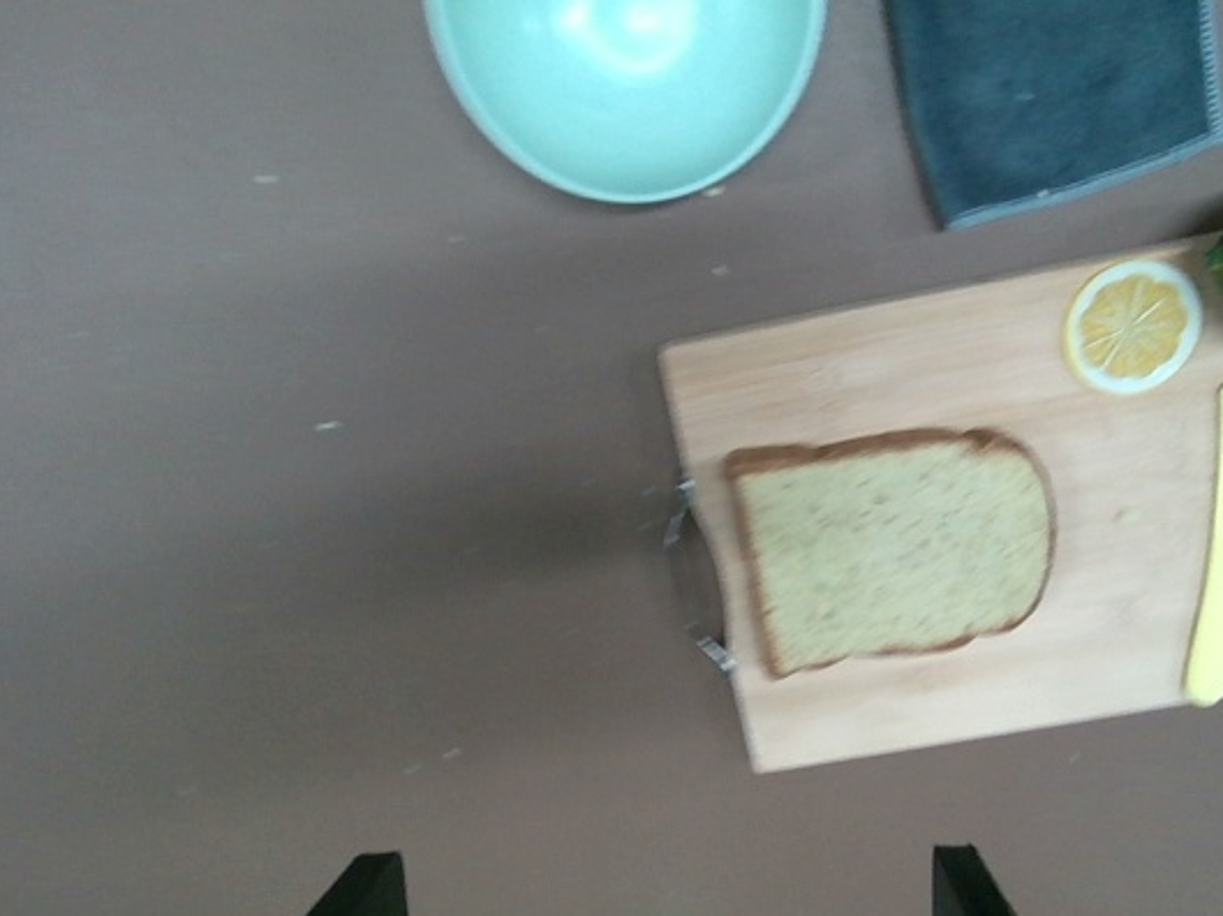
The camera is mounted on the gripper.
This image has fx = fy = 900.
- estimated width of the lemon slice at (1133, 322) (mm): 59
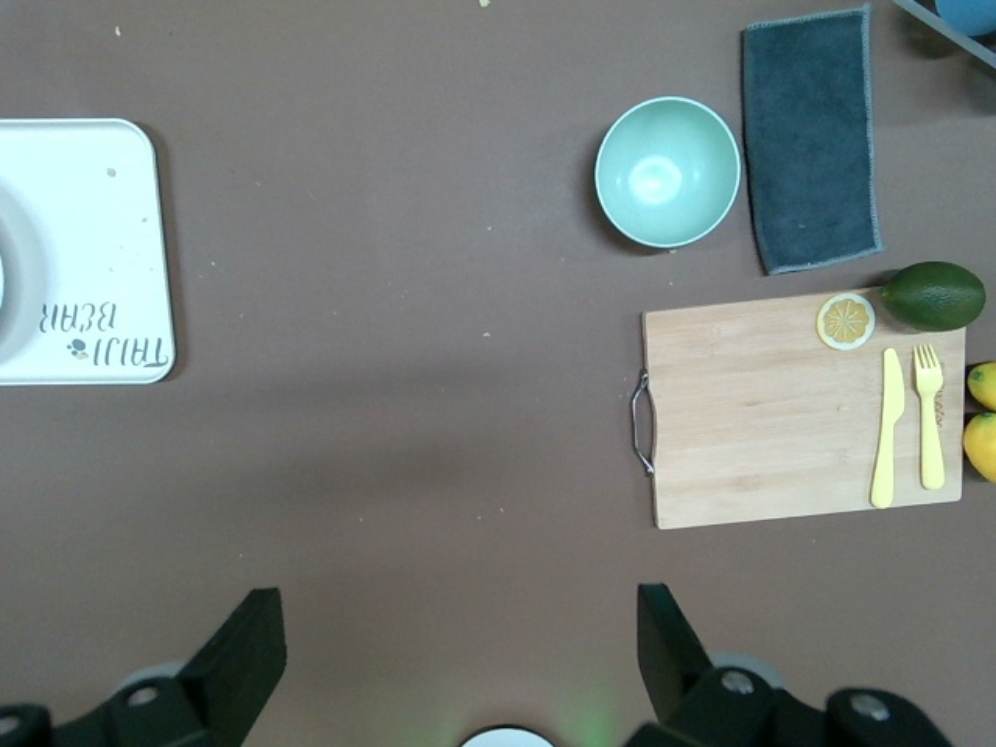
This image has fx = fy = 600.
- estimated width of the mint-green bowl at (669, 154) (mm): 132
